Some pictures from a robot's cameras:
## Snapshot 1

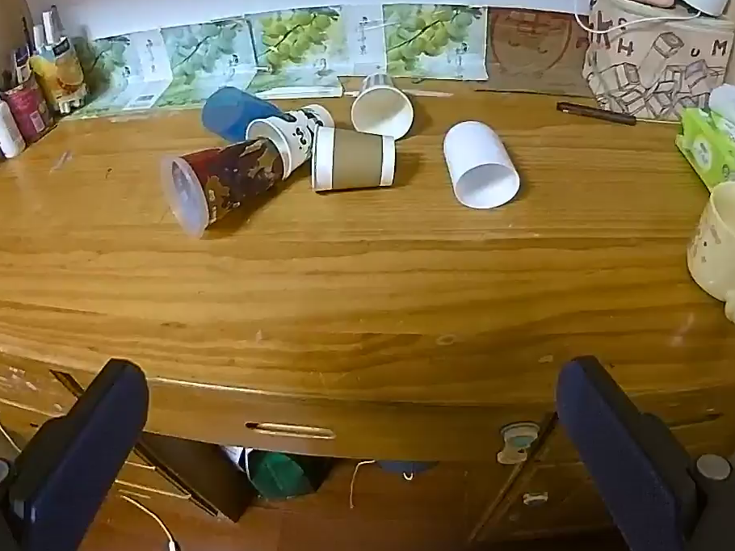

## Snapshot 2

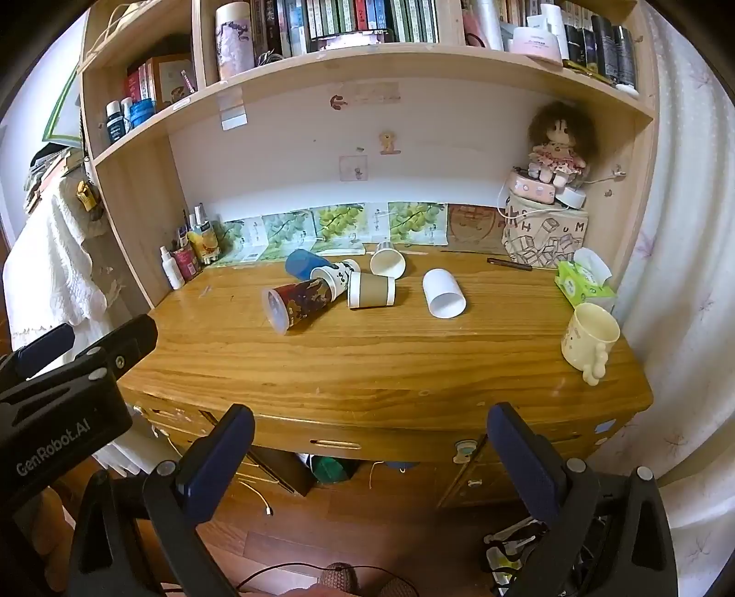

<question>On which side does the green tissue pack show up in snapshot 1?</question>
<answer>Right</answer>
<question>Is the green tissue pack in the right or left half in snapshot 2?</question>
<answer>Right</answer>
